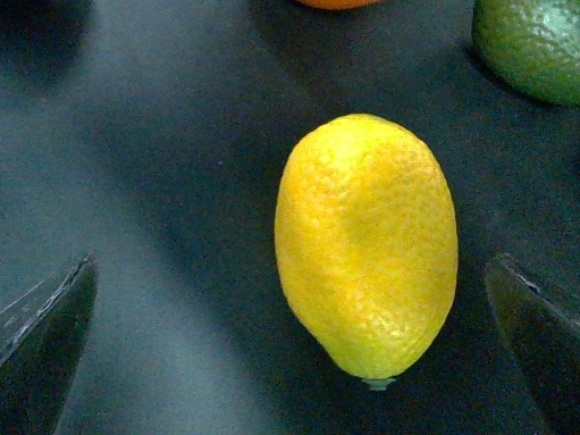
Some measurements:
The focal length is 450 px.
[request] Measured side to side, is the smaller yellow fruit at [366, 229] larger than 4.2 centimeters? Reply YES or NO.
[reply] YES
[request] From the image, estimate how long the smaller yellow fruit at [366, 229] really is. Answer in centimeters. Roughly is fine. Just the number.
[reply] 8
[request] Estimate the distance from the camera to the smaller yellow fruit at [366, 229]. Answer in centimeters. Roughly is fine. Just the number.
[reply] 13
